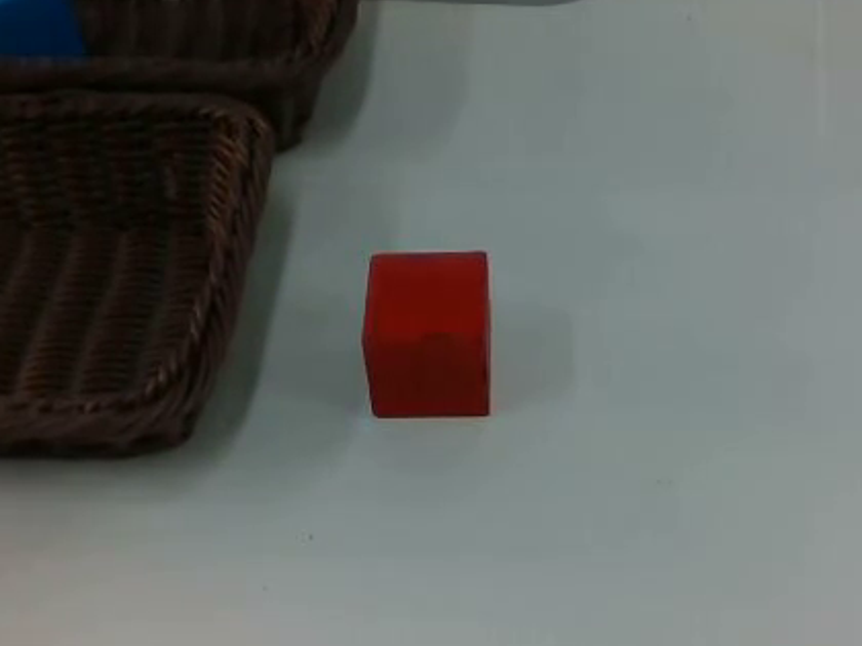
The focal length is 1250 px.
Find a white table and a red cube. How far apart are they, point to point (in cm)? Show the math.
White table: at (782, 554), depth ~ 46.8 cm
Red cube: at (425, 335), depth ~ 48.2 cm
Difference in the image plane ~ 15.8 cm
Depth difference = 48.2 - 46.8 = 1.4 cm
Total distance = sqrt(difference in the image plane**2 + depth difference**2) = sqrt(15.8**2 + 1.4**2) = 15.9 cm
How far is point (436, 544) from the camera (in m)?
0.48
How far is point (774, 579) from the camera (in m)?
0.46
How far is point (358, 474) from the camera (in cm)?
50.2
